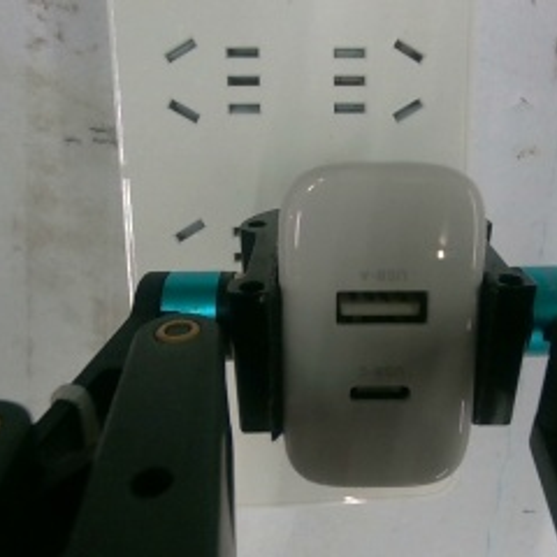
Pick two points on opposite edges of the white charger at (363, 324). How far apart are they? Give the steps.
Actual size: about 2.5 cm
Edges: (284, 324), (474, 324)
Size in pixels = 474 - 284 = 190 px
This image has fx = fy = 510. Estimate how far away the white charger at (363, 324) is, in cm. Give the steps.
Distance from the camera = focal length * actual size / size in pixels = 510 * 2.5 / 190 = 6.7 cm
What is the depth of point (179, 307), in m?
0.074
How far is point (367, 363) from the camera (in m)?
0.066
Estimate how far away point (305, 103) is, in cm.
12.1
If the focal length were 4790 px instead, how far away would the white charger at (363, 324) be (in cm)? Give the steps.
Distance from the camera = focal length * actual size / size in pixels = 4790 * 2.5 / 190 = 63.0 cm
